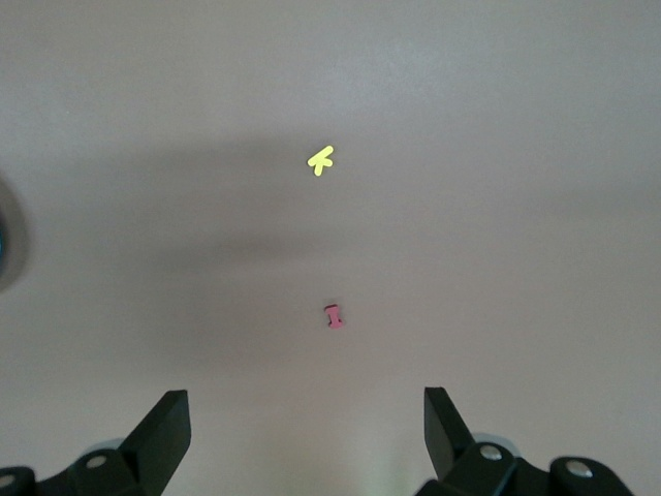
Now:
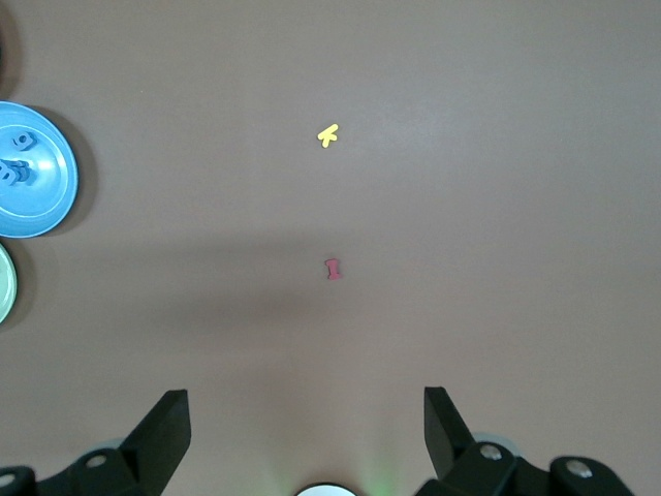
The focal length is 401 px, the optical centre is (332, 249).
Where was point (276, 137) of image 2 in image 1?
[254, 166]
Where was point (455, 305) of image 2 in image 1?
[476, 344]
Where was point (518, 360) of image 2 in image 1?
[542, 393]
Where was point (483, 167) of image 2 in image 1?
[513, 190]
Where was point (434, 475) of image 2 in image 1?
on the gripper
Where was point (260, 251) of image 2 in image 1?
[246, 301]
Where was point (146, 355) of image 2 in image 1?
[121, 420]
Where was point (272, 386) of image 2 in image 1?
[271, 440]
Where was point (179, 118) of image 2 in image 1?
[123, 146]
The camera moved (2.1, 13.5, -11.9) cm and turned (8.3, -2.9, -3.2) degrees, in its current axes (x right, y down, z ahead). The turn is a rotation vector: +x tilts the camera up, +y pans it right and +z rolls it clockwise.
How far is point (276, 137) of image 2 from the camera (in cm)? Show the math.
Same point in image 1: (254, 166)
Lens distortion: small
Without the rotation = (254, 166) rotated by (-8.3, 2.9, 3.2) degrees = (279, 222)
Shift in y = 222 - 137 = 85 px
Pixels from centre = 222 - 249 = -27 px
Depth = (focal length × move down - pixels from centre × move ahead) / shift = (401 × 13.5 - (-27) × (-11.9)) / 85 = (5413.5 - 321.3) / 85 = 5092.2 / 85 = 59.9 cm
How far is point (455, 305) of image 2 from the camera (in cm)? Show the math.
Same point in image 1: (476, 344)
Lens distortion: small
Without the rotation = (476, 344) rotated by (-8.3, 2.9, 3.2) degrees = (499, 420)
Shift in y = 420 - 305 = 115 px
Pixels from centre = 420 - 249 = 171 px
Depth = (focal length × move down - pixels from centre × move ahead) / shift = (401 × 13.5 - 171 × (-11.9)) / 115 = (5413.5 - (-2034.9)) / 115 = 7448.4 / 115 = 64.8 cm
